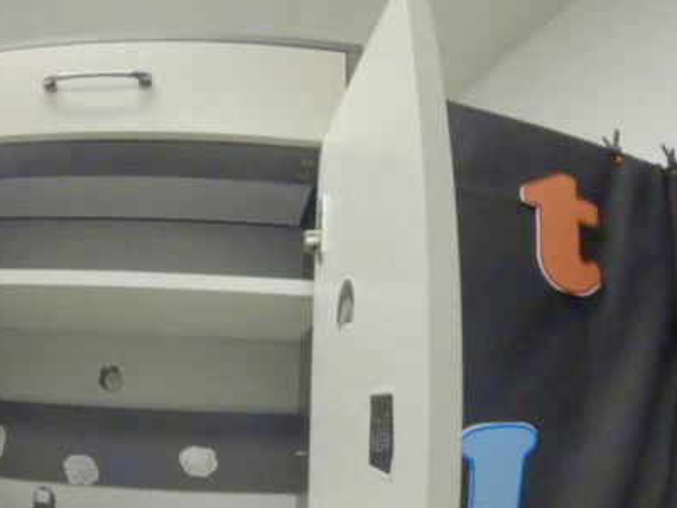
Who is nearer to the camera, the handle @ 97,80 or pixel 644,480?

The handle @ 97,80.

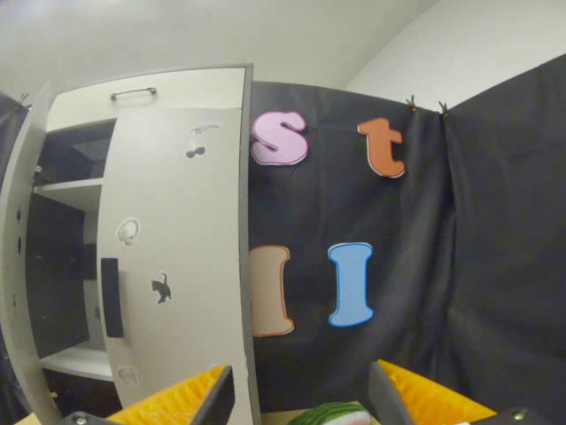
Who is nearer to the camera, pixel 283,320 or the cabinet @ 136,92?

The cabinet @ 136,92.

